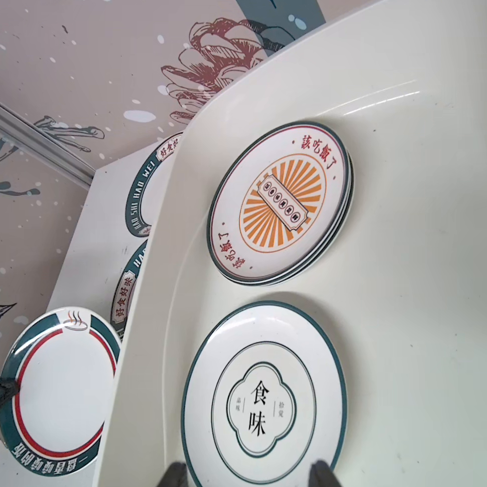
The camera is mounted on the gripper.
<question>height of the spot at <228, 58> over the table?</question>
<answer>Approximately 4.9 cm</answer>
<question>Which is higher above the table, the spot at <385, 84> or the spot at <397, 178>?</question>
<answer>The spot at <385, 84></answer>
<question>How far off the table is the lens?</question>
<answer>Approximately 28.1 cm</answer>
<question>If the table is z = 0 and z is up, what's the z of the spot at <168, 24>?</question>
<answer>Approximately 12.4 cm</answer>
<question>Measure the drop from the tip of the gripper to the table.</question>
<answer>Approximately 19.4 cm</answer>
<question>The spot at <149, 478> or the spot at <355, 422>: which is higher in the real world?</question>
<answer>The spot at <149, 478></answer>
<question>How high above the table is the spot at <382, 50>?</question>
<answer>Approximately 5.4 cm</answer>
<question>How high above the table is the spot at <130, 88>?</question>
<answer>Approximately 8.8 cm</answer>
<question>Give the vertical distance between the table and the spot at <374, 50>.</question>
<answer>Approximately 5.6 cm</answer>
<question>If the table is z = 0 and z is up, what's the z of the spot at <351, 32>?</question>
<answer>Approximately 7.6 cm</answer>
